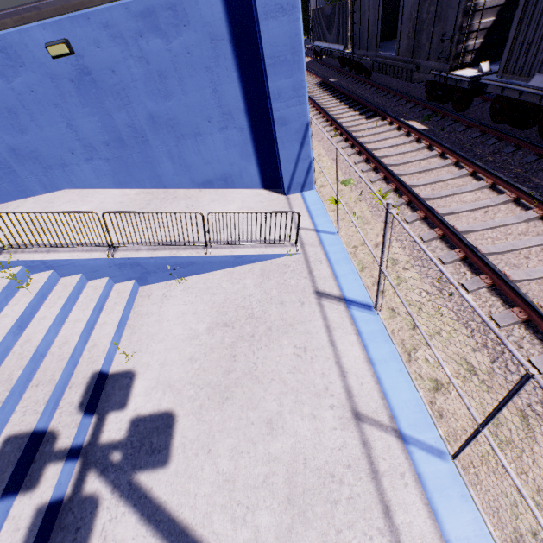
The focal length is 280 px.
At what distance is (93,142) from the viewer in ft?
25.1

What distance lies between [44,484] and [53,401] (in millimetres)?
1142

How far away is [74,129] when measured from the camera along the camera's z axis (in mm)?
7422

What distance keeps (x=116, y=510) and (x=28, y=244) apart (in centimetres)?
582

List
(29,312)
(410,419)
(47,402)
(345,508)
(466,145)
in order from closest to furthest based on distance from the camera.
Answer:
(345,508), (410,419), (47,402), (29,312), (466,145)

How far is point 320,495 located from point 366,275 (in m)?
3.82

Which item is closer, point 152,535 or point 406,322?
point 152,535

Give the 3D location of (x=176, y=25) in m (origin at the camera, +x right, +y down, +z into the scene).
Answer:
(-2.17, -5.61, 6.31)

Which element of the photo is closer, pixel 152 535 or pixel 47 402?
pixel 152 535

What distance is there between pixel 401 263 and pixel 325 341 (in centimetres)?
250

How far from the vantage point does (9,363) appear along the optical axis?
4610 mm

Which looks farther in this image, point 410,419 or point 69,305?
point 69,305

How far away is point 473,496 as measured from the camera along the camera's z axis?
2947mm

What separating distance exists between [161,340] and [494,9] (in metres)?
14.2

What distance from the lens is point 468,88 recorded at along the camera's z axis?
9632 mm

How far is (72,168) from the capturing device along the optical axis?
805 centimetres

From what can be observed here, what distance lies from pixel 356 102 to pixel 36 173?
567 inches

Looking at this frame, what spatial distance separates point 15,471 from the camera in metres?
3.58

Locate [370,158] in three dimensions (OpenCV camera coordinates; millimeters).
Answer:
(3275, -3731, 9162)

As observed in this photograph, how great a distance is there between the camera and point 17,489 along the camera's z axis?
357cm

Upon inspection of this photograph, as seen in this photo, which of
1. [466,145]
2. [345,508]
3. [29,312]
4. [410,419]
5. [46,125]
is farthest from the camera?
[466,145]

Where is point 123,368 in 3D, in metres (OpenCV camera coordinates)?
(-2.70, 1.77, 5.02)

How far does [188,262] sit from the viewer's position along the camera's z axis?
6.38 meters
